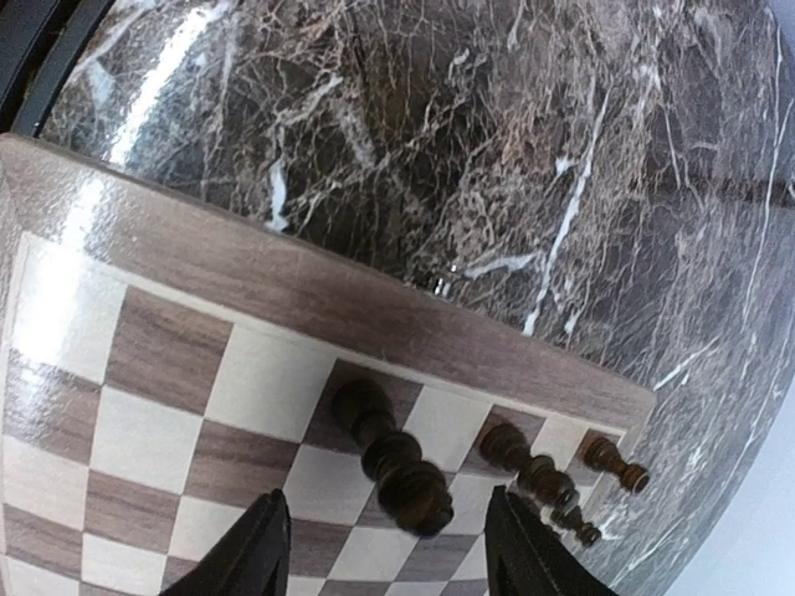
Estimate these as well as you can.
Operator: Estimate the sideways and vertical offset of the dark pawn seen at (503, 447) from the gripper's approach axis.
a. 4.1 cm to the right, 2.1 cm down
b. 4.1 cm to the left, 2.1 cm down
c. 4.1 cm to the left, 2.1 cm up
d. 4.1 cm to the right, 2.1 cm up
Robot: a
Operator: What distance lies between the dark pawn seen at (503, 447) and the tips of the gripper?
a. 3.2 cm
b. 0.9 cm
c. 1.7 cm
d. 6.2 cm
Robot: d
